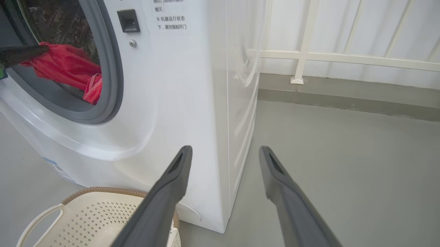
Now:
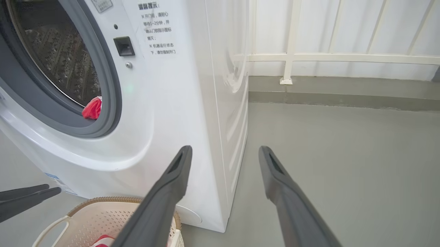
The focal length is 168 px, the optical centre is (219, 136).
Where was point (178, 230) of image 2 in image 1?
[175, 228]
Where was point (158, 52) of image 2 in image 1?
[166, 26]
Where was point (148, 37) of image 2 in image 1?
[156, 8]
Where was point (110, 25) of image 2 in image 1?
out of view
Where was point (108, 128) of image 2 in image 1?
[108, 114]
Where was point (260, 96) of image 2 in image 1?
[269, 95]
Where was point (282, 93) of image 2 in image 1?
[292, 92]
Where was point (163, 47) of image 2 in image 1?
[172, 21]
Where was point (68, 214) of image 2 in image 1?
[63, 202]
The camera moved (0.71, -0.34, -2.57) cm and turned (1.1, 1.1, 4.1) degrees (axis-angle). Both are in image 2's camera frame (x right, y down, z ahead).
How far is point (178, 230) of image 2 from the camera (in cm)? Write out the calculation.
Match in image 1: (175, 228)
Lens distortion: small
Without the rotation = (175, 228) rotated by (-1.1, -1.1, -4.1) degrees = (178, 236)
Parallax in y = 236 - 230 = 6 px, too small to triangulate
Depth by eye ~ 33.9 cm
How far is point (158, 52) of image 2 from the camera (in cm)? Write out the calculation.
Match in image 1: (166, 26)
Lens distortion: small
Without the rotation = (166, 26) rotated by (-1.1, -1.1, -4.1) degrees = (156, 34)
Parallax in y = 34 - 52 = -18 px
Pixels from centre = 34 - 136 = -102 px
Depth = (focal length * move down - pixels from centre * move ahead) / parallax = (168 * (-0.34) - (-102) * (-2.57)) / (-18) = (-57.12 - 262.14) / (-18) = -319.26 / (-18) = 17.7 cm
